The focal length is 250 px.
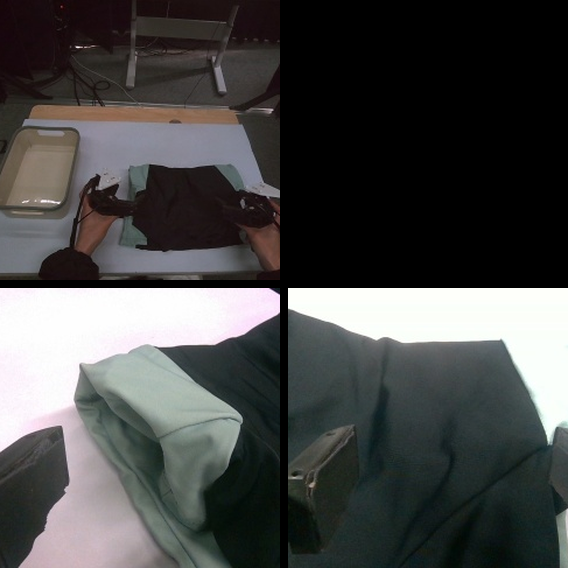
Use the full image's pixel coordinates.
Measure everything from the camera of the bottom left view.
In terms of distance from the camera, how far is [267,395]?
0.22 meters

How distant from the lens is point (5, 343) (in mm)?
237

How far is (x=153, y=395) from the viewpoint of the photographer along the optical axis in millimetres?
129

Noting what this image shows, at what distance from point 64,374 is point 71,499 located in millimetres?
112

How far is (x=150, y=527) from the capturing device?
145 millimetres

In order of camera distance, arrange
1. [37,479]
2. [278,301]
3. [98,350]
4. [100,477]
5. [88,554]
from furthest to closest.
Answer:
[278,301] > [98,350] > [100,477] > [88,554] > [37,479]

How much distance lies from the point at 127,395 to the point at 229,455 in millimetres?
57

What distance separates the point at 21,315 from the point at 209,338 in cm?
20.3

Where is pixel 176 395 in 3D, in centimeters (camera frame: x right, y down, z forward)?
(1.9, -1.7, 12.9)

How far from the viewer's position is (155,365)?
5.91 inches

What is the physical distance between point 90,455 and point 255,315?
32.6 centimetres

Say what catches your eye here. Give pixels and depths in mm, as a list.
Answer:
- rolled mint hem (166,415): 120 mm

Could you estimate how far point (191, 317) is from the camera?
31.9 cm

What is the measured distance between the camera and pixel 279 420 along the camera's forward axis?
20.3 centimetres

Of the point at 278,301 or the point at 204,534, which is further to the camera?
the point at 278,301

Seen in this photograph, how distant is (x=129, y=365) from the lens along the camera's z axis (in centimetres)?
14.6

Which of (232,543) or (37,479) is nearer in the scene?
(37,479)

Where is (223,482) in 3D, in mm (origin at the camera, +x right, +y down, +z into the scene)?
(40, 26, 118)
